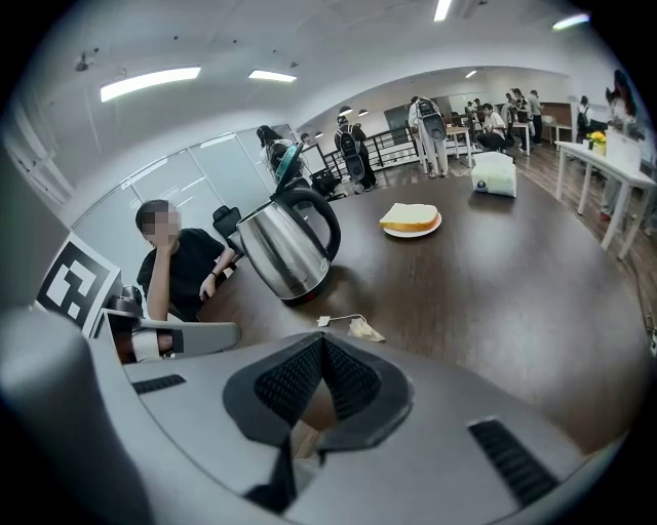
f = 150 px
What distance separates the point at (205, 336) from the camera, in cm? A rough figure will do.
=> The scene depth at the point at (205, 336) is 11 centimetres.
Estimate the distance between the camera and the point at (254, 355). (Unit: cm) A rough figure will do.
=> The depth of the point at (254, 355) is 7 centimetres.
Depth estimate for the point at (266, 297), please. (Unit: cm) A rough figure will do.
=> The camera sees the point at (266, 297) at a depth of 37 centimetres.
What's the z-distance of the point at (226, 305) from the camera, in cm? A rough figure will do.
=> Seen from the camera, the point at (226, 305) lies at a depth of 43 centimetres.
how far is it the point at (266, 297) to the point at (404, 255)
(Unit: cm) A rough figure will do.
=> The real-world distance between the point at (266, 297) and the point at (404, 255) is approximately 33 centimetres.
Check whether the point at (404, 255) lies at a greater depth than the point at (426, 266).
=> Yes
